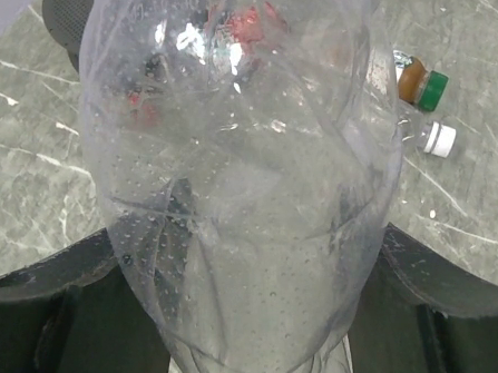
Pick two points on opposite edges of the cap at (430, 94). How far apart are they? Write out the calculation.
Physical span ~ 4.0 cm
Edges: (424, 109), (440, 74)
Span in the image = sqrt((440 - 424)**2 + (109 - 74)**2) = 38 px
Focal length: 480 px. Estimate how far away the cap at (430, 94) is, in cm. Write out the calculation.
Distance from the camera = focal length * physical span / span in the image = 480 * 4.0 / 38 = 50.5 cm
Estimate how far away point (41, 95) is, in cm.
56.1
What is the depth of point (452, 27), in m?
0.57
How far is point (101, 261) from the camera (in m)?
0.09
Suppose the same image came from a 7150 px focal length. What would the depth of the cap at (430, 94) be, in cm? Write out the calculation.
Distance from the camera = focal length * physical span / span in the image = 7150 * 4.0 / 38 = 752.6 cm
